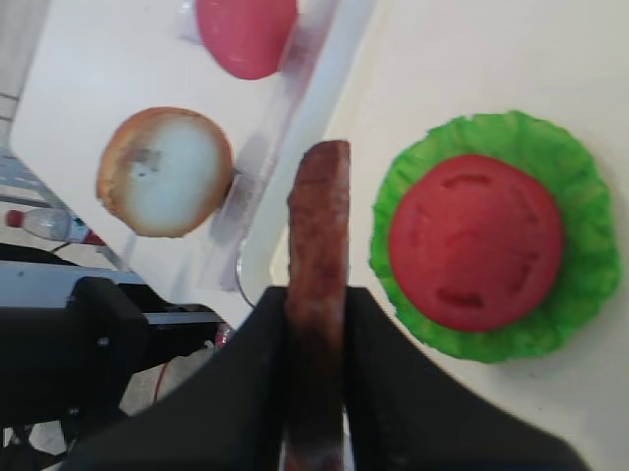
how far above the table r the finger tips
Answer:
159 mm.
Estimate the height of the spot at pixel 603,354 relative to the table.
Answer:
0 mm.
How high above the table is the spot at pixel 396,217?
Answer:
31 mm.
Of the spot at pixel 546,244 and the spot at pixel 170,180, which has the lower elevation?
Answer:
The spot at pixel 546,244.
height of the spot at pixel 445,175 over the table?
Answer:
30 mm.
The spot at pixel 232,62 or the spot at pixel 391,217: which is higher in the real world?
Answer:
The spot at pixel 232,62.
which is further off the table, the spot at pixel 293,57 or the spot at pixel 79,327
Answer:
The spot at pixel 79,327.
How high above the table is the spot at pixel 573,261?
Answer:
23 mm.
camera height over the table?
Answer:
260 mm.
